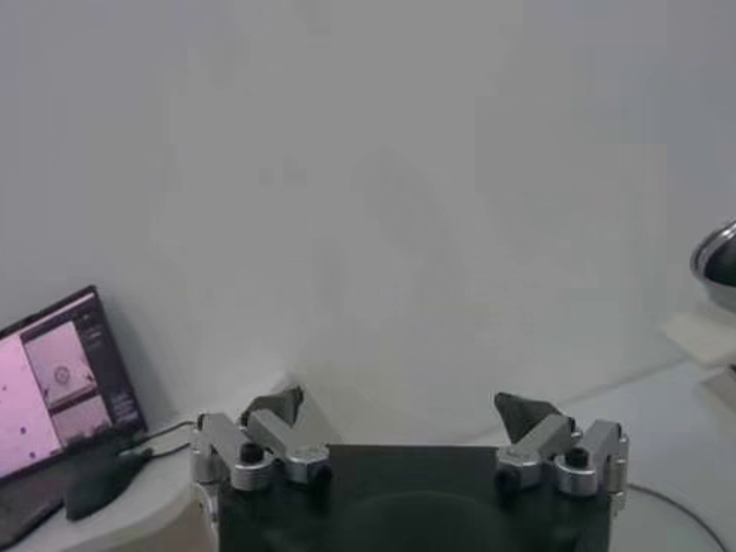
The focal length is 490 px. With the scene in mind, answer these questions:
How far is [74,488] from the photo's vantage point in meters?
0.564

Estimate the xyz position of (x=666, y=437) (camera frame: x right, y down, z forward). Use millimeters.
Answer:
(338, 182, 544)

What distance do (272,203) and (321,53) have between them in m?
0.223

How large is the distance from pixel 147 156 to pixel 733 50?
814 millimetres

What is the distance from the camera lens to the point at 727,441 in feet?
1.620

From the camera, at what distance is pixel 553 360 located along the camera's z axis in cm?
70.6

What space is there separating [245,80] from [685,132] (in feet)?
1.969

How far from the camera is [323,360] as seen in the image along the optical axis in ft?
2.562

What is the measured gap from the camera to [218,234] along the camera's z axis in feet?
2.543

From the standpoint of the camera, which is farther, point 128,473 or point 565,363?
point 565,363

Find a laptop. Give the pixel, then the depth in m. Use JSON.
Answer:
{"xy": [42, 387], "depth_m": 0.849}

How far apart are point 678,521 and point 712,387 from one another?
0.148 meters

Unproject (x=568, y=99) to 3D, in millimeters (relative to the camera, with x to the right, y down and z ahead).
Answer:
(263, -230, 635)

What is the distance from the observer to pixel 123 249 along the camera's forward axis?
81.4cm

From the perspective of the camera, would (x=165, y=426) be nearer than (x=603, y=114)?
No

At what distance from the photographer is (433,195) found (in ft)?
2.281

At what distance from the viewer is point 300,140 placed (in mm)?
718

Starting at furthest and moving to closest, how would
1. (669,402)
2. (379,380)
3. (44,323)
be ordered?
(44,323) → (379,380) → (669,402)
